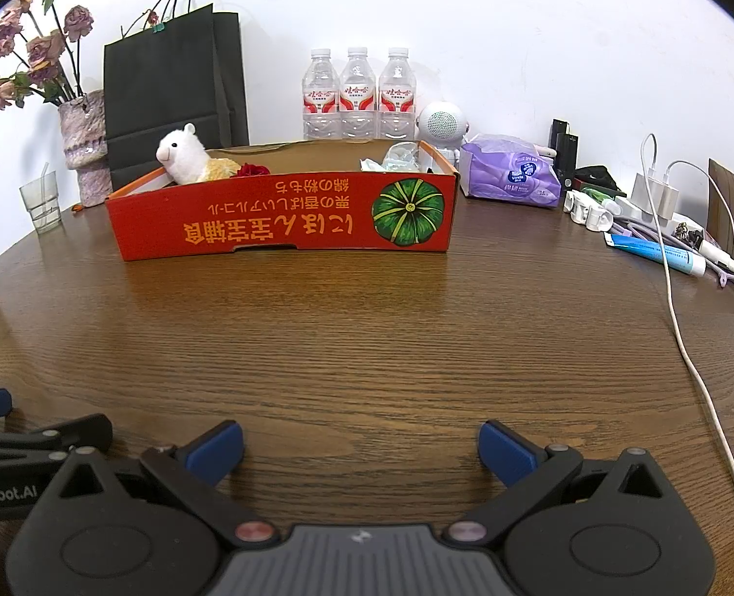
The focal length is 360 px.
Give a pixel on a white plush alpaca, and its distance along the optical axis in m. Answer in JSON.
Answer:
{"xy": [186, 156], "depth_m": 0.362}

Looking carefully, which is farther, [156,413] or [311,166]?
[311,166]

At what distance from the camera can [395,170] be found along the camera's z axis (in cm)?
39.6

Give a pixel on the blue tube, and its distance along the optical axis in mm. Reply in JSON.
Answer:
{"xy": [655, 251], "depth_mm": 333}

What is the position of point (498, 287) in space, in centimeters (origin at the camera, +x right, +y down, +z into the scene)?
(10.0, -1.0, 26.2)

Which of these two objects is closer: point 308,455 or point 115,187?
point 308,455

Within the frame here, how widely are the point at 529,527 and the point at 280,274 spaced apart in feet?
0.817

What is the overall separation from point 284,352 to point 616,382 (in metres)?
0.198

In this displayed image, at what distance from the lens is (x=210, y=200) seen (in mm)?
276

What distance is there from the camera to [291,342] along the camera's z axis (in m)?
0.204

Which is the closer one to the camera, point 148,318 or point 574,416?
point 574,416

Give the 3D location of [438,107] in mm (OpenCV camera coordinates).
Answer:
(113, -309, 517)

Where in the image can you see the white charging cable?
[697,373]

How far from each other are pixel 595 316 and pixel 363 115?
46.5 cm

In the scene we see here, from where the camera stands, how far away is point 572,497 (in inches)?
2.80

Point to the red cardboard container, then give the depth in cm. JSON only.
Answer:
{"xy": [283, 223], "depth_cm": 29.0}

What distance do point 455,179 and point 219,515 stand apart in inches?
10.65

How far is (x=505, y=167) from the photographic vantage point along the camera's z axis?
0.441 metres

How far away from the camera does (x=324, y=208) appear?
0.926ft

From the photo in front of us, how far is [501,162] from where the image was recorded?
445mm

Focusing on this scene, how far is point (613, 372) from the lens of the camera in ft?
0.598
